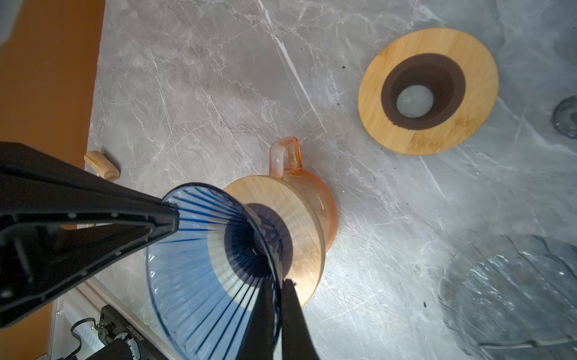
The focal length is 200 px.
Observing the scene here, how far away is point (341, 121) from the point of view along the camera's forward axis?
224 mm

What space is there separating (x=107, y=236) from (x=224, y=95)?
22.1 centimetres

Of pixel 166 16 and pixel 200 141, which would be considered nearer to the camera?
pixel 200 141

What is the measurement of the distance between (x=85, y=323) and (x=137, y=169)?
33.8 centimetres

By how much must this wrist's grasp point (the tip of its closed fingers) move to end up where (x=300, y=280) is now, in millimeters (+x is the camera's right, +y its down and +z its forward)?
(14, 16, 42)

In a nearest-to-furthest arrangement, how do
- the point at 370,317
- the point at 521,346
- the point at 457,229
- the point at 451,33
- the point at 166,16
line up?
the point at 521,346, the point at 451,33, the point at 457,229, the point at 370,317, the point at 166,16

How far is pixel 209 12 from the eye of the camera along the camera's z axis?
0.296 meters

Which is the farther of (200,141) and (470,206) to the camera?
(200,141)

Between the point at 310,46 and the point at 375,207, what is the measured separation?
0.186 meters

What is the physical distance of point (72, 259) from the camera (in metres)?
0.105

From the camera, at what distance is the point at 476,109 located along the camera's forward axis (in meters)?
0.157

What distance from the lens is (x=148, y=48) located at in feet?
1.154

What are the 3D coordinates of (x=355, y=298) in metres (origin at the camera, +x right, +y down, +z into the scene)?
(0.080, 0.127, 0.220)

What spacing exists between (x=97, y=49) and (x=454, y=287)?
2.209 ft

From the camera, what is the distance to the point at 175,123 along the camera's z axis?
32.8 centimetres

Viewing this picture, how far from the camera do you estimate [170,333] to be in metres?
0.117

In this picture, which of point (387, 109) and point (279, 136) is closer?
point (387, 109)

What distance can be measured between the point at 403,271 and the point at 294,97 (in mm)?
213

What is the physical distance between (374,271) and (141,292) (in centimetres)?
40.0

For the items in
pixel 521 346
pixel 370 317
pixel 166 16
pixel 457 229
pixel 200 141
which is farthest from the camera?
pixel 166 16

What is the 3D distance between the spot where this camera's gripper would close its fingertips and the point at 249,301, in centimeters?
5.5

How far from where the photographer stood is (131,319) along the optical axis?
382mm

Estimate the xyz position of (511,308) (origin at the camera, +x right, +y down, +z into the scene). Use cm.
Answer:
(14.5, 8.0, 12.8)

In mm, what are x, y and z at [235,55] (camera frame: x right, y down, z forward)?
(-64, -153, 279)

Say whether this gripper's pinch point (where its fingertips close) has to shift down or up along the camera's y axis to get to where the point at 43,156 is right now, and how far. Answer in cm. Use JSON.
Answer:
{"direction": "up", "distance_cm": 5.8}

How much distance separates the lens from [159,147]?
13.51 inches

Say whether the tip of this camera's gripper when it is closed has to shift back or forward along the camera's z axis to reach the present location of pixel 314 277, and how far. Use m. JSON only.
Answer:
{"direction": "forward", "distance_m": 0.038}
